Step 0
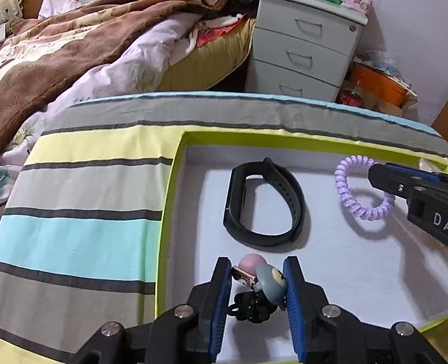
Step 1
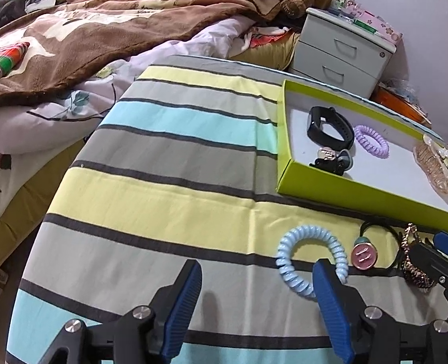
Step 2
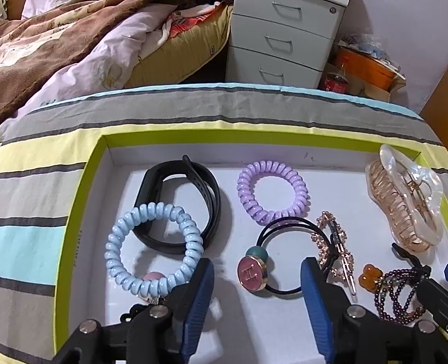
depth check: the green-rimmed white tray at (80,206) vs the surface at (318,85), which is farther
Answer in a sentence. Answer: Of the green-rimmed white tray at (80,206) and the surface at (318,85), the one with the larger depth is the surface at (318,85).
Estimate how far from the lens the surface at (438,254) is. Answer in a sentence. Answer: The scene depth at the surface at (438,254) is 147 mm.
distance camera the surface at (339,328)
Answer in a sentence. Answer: The range from the camera to the surface at (339,328) is 65 mm.
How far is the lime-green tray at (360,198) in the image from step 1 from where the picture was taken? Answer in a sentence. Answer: The lime-green tray at (360,198) in the image from step 1 sits 174 mm from the camera.
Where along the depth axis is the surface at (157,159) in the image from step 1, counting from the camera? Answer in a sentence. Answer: Seen from the camera, the surface at (157,159) in the image from step 1 lies at a depth of 195 mm.
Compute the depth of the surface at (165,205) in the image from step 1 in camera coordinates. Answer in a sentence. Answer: From where the picture was taken, the surface at (165,205) in the image from step 1 is about 167 mm away.
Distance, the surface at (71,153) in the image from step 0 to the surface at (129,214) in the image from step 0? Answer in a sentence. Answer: distance from the surface at (71,153) in the image from step 0 to the surface at (129,214) in the image from step 0 is roughly 102 mm
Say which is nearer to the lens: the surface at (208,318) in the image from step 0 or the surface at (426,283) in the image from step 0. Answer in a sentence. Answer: Of the surface at (208,318) in the image from step 0 and the surface at (426,283) in the image from step 0, the one in front from the camera's view is the surface at (208,318) in the image from step 0.
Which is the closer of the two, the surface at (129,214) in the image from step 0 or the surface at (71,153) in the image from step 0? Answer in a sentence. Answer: The nearer to the camera, of the surface at (129,214) in the image from step 0 and the surface at (71,153) in the image from step 0, is the surface at (129,214) in the image from step 0.
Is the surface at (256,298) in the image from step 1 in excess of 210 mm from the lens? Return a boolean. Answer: false
